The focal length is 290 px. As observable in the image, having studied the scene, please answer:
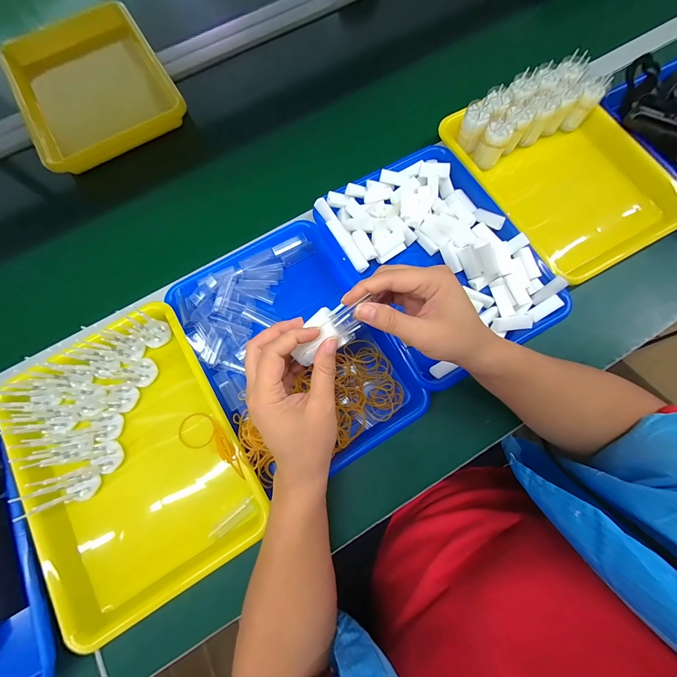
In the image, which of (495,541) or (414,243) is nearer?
(495,541)

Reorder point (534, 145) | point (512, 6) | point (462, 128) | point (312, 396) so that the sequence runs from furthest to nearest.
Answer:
point (512, 6), point (534, 145), point (462, 128), point (312, 396)

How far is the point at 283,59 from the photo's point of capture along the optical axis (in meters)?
1.18

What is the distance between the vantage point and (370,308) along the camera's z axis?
0.875 ft

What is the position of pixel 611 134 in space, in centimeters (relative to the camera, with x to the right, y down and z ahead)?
(43.1, -32.2, 45.0)

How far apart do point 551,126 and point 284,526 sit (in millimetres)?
679

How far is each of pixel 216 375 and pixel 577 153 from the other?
69.3 centimetres

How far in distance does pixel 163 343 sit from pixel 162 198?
1.082ft

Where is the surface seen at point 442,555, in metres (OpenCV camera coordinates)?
(0.116, 0.242, 0.318)

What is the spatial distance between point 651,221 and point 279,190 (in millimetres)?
661

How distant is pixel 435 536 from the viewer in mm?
349

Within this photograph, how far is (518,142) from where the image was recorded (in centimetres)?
45.7

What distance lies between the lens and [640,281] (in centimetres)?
44.0

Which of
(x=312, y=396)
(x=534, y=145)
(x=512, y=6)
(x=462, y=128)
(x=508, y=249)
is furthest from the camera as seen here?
(x=512, y=6)

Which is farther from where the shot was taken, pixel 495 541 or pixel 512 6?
pixel 512 6

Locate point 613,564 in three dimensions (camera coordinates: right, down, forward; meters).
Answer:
(0.194, 0.159, 0.201)

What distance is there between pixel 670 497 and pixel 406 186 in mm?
434

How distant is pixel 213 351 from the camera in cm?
38.7

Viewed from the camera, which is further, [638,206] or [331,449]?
[638,206]

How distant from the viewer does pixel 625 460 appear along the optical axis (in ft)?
0.94

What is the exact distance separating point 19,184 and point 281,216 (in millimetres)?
1109

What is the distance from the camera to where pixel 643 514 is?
218 millimetres

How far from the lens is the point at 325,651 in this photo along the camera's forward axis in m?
0.28
